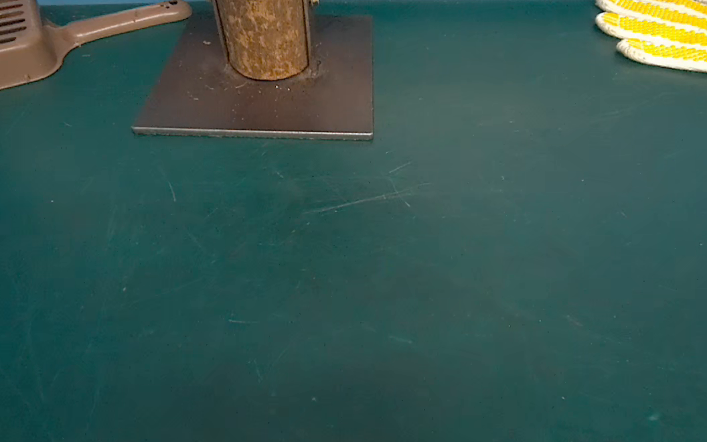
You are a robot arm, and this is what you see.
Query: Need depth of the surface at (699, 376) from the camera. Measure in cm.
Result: ~17.4 cm
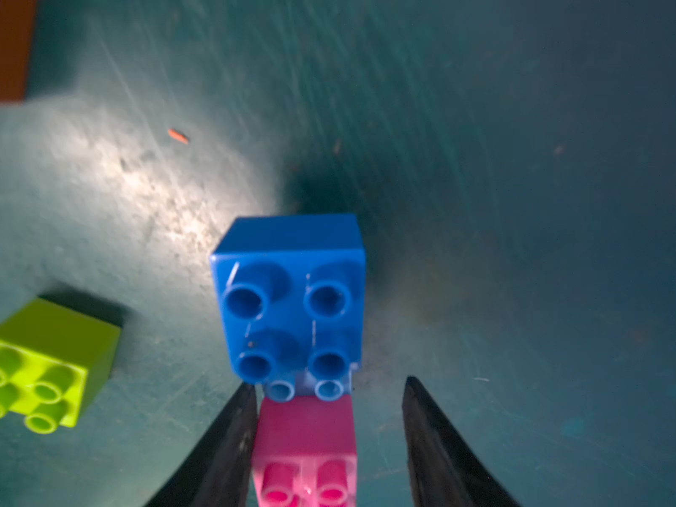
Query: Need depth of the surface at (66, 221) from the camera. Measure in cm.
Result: ~8.9 cm
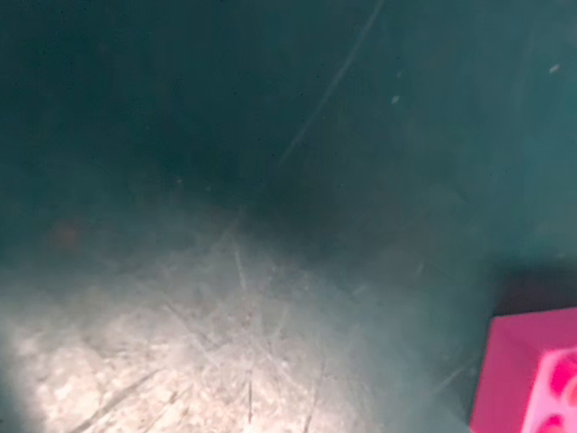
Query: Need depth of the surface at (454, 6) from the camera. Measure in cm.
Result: ~10.9 cm
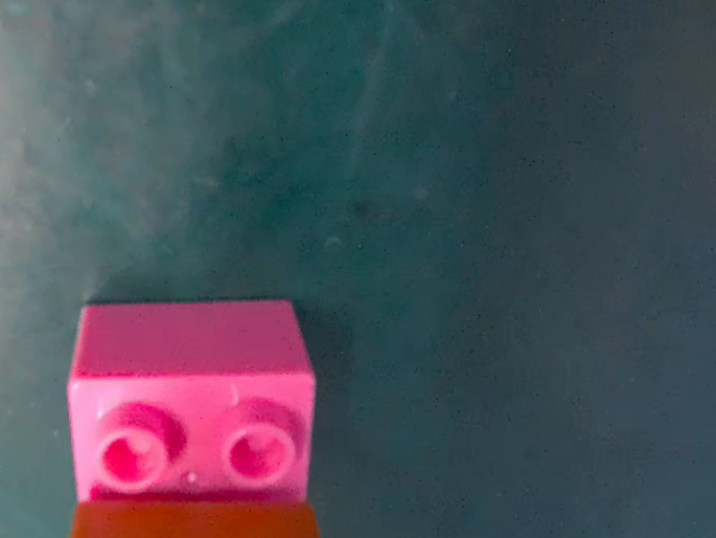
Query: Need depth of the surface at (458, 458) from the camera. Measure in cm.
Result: ~12.8 cm
